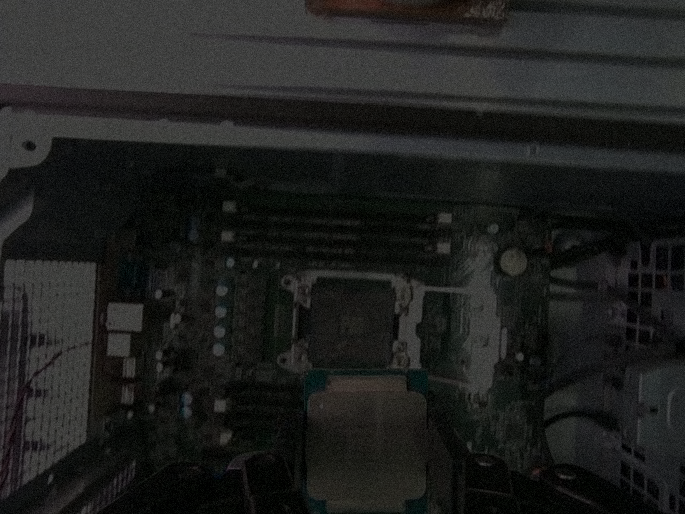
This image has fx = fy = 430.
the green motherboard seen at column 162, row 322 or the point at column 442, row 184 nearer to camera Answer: the point at column 442, row 184
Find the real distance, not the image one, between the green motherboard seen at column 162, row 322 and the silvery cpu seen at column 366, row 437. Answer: 20.3 cm
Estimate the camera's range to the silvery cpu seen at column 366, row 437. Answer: 15.0 cm
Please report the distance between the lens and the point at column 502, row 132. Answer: 15.7 cm
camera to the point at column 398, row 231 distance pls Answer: 30.4 cm
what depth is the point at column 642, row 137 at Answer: 15.9 cm
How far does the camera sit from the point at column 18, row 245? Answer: 18.8 cm
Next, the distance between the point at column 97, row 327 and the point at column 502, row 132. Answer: 25.6 cm
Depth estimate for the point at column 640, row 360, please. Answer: 23.4 cm
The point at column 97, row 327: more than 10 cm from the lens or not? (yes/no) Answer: yes
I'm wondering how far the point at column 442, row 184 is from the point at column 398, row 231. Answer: 6.2 cm
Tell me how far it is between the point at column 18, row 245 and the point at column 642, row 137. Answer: 26.4 cm
